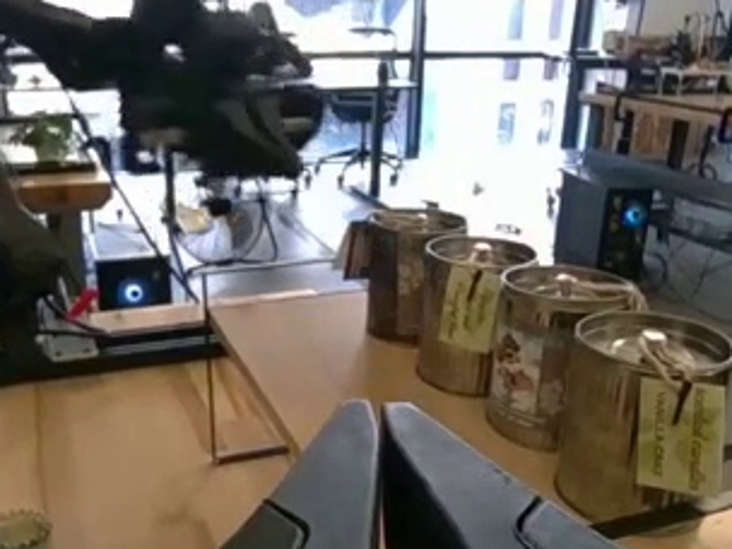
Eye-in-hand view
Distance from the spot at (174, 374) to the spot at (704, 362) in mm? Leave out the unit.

614

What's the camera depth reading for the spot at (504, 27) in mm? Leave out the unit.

4809

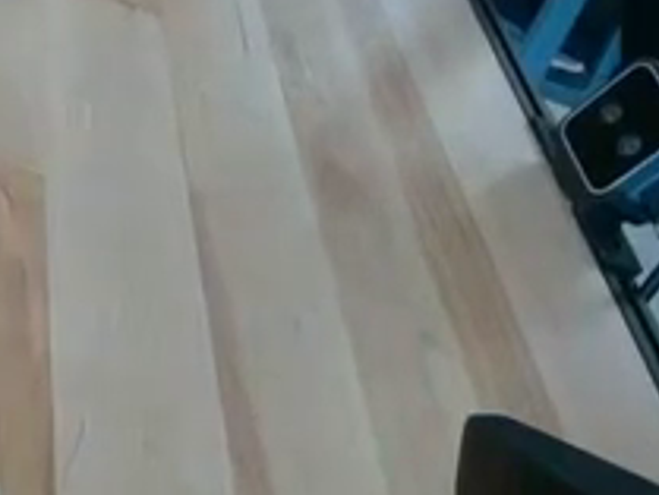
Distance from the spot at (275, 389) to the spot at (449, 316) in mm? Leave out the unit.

86

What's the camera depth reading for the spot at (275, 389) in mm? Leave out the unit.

252

